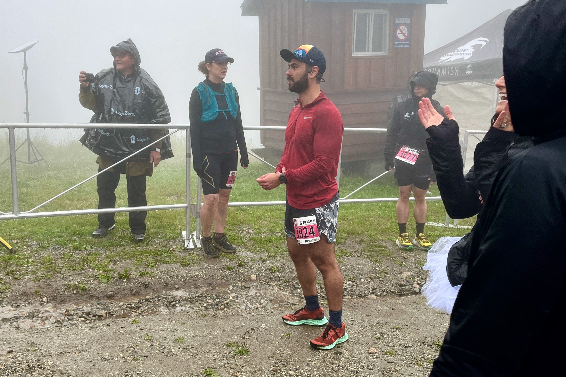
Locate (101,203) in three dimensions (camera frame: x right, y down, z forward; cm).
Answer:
(-217, 17, 552)

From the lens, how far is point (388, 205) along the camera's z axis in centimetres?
830

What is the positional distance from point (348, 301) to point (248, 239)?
72.2 inches

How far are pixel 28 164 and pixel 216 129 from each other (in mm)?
7475

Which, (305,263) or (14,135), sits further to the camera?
(14,135)

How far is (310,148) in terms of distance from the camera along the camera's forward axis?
321 cm

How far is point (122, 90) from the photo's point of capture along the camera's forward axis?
519cm

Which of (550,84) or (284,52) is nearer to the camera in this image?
(550,84)

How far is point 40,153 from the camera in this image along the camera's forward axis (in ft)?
36.6

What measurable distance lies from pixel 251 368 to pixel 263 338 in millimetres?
423

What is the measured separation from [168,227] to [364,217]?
9.79ft

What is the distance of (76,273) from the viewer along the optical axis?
438cm

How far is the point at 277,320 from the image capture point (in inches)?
148

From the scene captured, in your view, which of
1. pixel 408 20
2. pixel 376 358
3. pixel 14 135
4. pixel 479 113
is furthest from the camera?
pixel 479 113

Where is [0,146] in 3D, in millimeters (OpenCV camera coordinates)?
(-7938, -1175, 13023)

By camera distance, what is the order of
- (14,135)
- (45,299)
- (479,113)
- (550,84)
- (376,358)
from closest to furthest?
1. (550,84)
2. (376,358)
3. (45,299)
4. (14,135)
5. (479,113)

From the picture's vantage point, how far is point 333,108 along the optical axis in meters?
3.15

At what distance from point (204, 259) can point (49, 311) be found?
5.34 feet

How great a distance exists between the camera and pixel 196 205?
5.45 m

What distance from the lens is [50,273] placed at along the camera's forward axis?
14.3ft

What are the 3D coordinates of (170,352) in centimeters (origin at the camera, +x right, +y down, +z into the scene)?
(-77, 113, 318)

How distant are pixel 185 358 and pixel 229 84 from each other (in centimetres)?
291

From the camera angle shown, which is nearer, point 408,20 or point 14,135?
point 14,135
